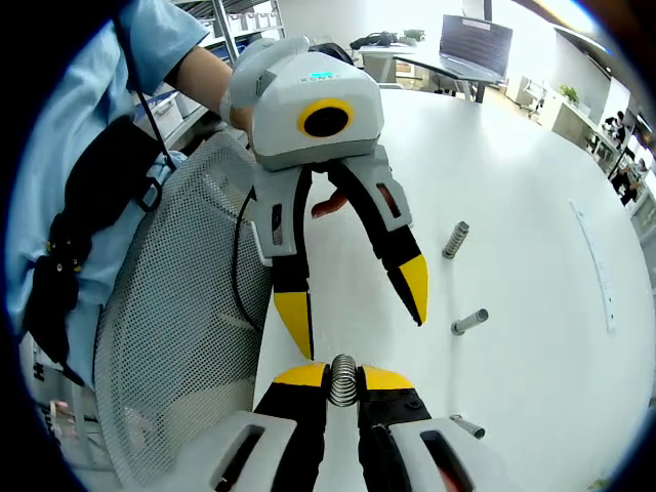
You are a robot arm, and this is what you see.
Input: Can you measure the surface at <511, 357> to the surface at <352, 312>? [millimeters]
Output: 201
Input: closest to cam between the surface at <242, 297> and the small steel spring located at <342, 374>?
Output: small steel spring located at <342, 374>
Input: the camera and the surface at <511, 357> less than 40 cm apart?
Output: Yes
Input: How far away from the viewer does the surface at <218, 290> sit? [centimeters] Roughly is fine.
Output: 23
